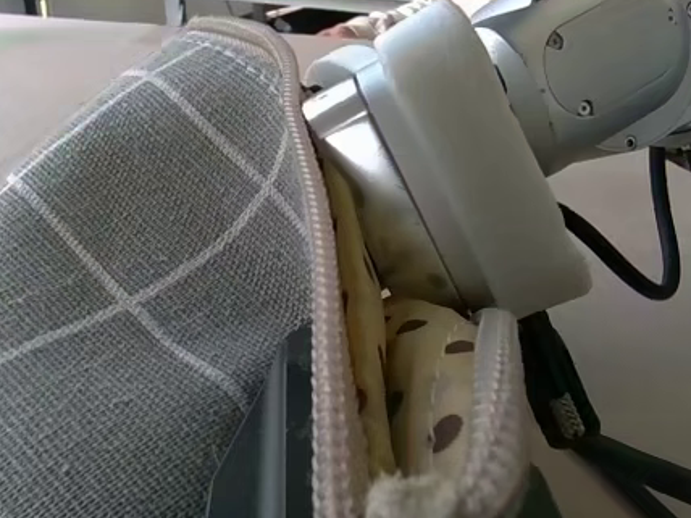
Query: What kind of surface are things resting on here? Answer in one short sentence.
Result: They are on a plain, pale surface.
Query: does the surface at <50, 436> sit further than 180 millimetres away from the lens
Answer yes or no.
Result: no
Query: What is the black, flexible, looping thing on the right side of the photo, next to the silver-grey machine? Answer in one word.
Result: Cable
Query: Camera distance of the grey plaid pouch at <97, 384>?
Result: 87 millimetres
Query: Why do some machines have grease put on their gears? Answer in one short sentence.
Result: Grease cuts friction and wear between the gear teeth.
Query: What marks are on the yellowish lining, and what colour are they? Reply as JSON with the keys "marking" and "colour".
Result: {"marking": "spots", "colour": "dark brown"}
